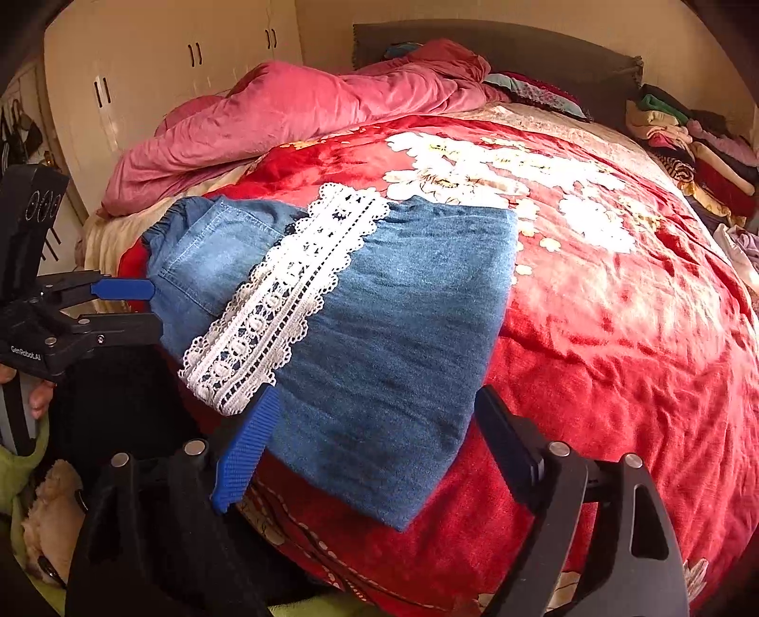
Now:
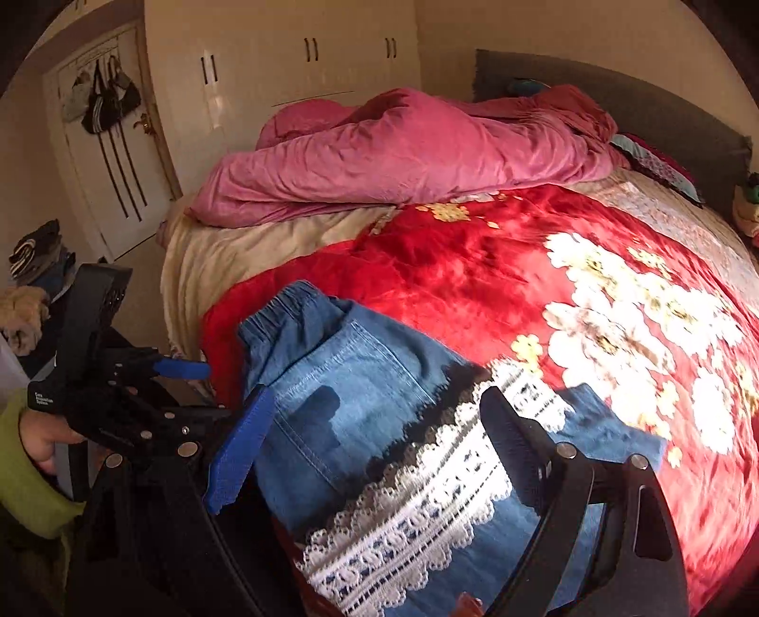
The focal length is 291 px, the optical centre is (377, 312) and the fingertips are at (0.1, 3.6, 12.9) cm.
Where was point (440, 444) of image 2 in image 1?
[282, 245]
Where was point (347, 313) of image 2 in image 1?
[217, 200]
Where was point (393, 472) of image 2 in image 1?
[251, 277]
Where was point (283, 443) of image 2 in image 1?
[172, 290]
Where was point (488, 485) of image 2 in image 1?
[329, 263]
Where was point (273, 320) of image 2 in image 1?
[165, 221]
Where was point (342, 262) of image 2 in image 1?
[221, 192]
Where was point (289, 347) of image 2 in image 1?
[177, 233]
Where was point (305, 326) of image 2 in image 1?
[188, 217]
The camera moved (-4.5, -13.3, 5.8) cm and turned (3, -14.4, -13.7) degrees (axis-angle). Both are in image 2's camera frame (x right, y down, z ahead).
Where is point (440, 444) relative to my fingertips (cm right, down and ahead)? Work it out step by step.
Match in image 1: (282, 245)
Lens distortion: too large to triangulate
Depth ≈ 16.8 cm
Right of the camera ≈ 4.0 cm
Down from the camera ≈ 8.4 cm
From the fingertips = (right, down, depth) - fingertips = (4.0, 8.4, 16.8) - (0.1, 3.6, 12.9) = (3.9, 4.8, 3.9) cm
Between the fingers? no
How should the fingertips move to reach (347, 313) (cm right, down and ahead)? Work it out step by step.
Match in image 1: (217, 200)
Lens distortion: too large to triangulate
Depth ≈ 23.6 cm
Right of the camera = (x - centre x) * depth / focal length = (347 - 377) * 23.6 / 291 = -2.4 cm
Down from the camera = (y - centre y) * depth / focal length = (313 - 312) * 23.6 / 291 = 0.1 cm
From the fingertips = (right, down, depth) - fingertips = (-2.4, 0.1, 23.6) - (0.1, 3.6, 12.9) = (-2.5, -3.5, 10.7) cm
Between the fingers? no
